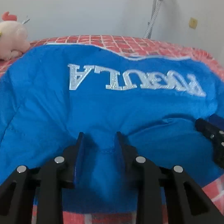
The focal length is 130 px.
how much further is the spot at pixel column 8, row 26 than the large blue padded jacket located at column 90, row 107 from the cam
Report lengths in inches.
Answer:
Roughly 3.9 in farther from the camera.
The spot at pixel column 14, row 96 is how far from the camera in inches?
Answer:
Depth: 4.6 in.
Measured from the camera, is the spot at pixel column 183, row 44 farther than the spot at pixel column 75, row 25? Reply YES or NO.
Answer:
YES
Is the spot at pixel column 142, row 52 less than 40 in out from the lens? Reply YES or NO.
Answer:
YES
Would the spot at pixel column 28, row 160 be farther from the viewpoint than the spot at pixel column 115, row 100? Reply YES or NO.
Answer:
NO
